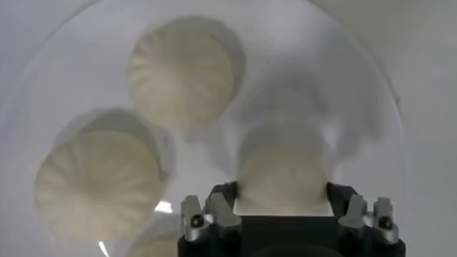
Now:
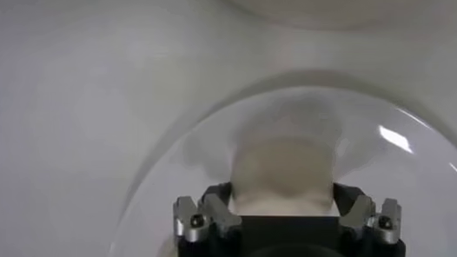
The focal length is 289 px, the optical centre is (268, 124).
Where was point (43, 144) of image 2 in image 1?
out of view
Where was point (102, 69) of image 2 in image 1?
out of view
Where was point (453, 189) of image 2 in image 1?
[360, 90]
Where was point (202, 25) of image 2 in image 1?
out of view
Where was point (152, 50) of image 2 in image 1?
out of view
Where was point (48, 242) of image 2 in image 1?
out of view
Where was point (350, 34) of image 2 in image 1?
out of view
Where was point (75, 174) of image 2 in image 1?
out of view
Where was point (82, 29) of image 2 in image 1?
out of view
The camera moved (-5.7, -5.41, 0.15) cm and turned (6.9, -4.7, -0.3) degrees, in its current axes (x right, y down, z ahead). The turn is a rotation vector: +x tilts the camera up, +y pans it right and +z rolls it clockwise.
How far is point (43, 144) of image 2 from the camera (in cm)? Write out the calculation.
In image 1: out of view, so can't triangulate
Depth by eye: about 23.8 cm
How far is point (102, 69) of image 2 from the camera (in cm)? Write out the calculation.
In image 1: out of view, so can't triangulate
Depth by eye: about 25.1 cm
